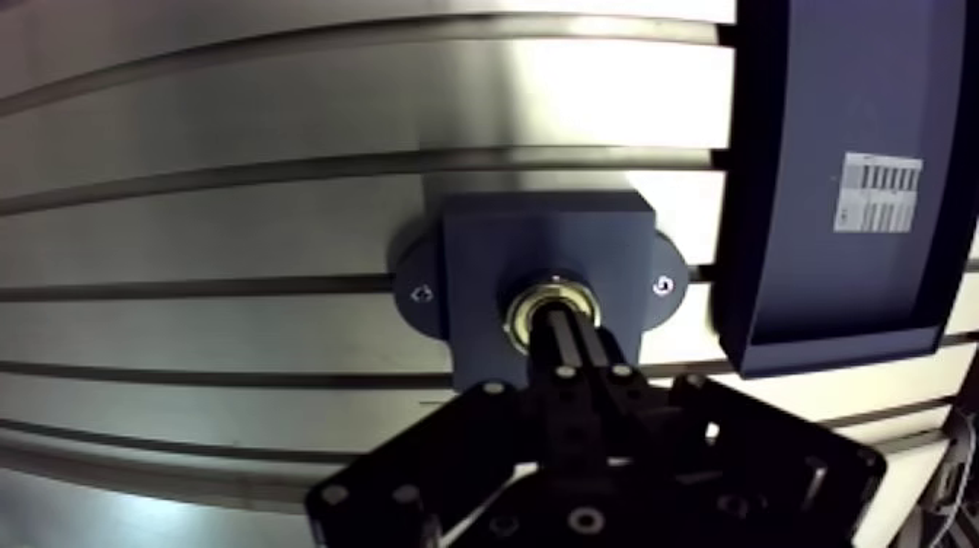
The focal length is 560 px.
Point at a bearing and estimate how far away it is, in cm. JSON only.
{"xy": [517, 314], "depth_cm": 19.4}
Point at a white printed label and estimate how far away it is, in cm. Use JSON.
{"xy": [877, 194], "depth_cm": 19.9}
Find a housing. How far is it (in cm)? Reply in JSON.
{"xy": [496, 239], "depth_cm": 19.3}
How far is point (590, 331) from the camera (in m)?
0.161
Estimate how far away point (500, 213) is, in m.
0.191
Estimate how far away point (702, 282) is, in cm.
22.7
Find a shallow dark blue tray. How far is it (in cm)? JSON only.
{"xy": [860, 88], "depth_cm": 17.9}
